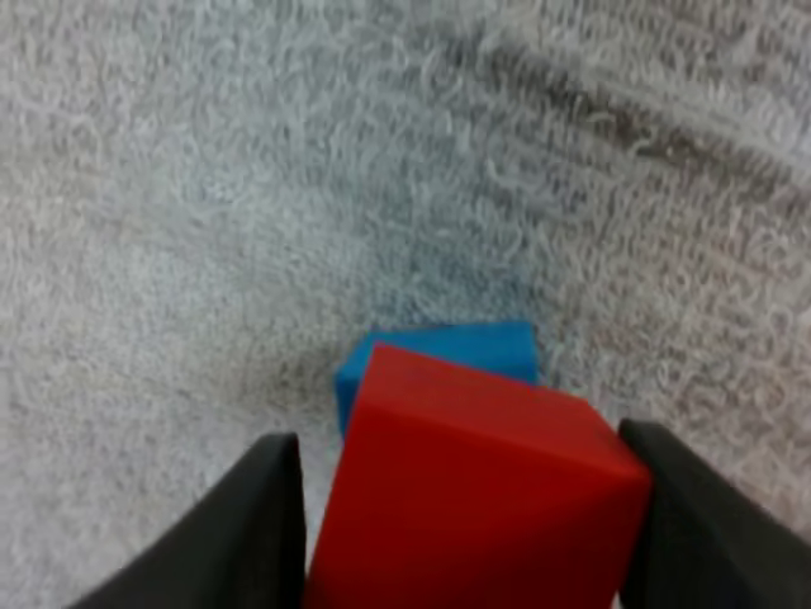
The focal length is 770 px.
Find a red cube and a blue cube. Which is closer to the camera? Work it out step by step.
Red cube: pixel (485, 491), depth ≈ 10.2 cm
Blue cube: pixel (499, 348), depth ≈ 16.2 cm
Compare the depths: 10.2 < 16.2
Answer: red cube
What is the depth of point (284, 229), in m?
0.18
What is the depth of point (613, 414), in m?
0.18
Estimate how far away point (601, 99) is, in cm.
16.9
